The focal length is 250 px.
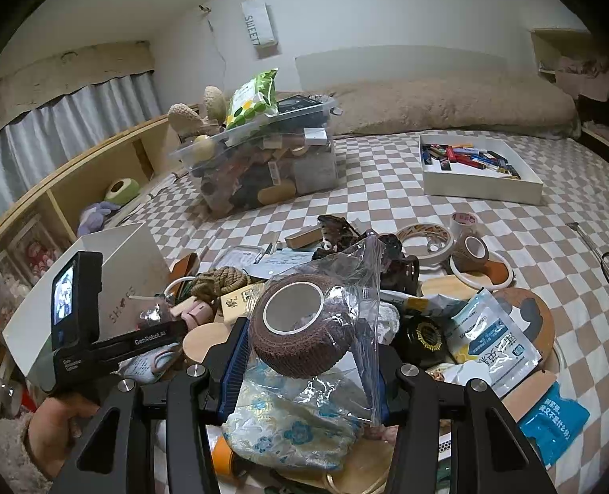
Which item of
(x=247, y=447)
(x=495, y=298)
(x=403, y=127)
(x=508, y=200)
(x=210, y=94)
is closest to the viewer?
(x=247, y=447)

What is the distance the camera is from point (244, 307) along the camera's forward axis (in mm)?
229

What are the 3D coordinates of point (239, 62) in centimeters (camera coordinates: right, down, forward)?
(-34.3, -99.9, 100.9)

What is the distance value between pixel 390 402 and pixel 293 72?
134.8 cm

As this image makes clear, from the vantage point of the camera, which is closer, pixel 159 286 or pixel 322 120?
pixel 159 286

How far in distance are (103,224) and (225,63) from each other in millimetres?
1026

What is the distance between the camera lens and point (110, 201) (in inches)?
29.23

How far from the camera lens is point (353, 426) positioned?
0.12 m

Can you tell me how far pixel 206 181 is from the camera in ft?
1.74

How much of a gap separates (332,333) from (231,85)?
4.690ft

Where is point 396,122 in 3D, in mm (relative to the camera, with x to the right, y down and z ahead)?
(346, -476, 794)

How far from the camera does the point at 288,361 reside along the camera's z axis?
90 millimetres

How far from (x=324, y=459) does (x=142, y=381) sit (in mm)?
203

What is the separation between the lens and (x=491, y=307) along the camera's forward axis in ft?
0.58

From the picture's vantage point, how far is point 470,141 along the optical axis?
55.5 cm

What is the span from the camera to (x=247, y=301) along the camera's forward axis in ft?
0.78

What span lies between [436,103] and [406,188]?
56.7 cm

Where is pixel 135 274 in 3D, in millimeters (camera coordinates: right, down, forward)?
(-257, 38, 307)

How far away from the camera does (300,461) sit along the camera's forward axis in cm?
10.1

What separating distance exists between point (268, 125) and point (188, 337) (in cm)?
41.3

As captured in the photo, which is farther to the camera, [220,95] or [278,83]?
[278,83]

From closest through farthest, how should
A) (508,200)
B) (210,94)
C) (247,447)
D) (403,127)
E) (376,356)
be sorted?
(376,356) < (247,447) < (508,200) < (210,94) < (403,127)

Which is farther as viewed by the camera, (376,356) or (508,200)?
(508,200)
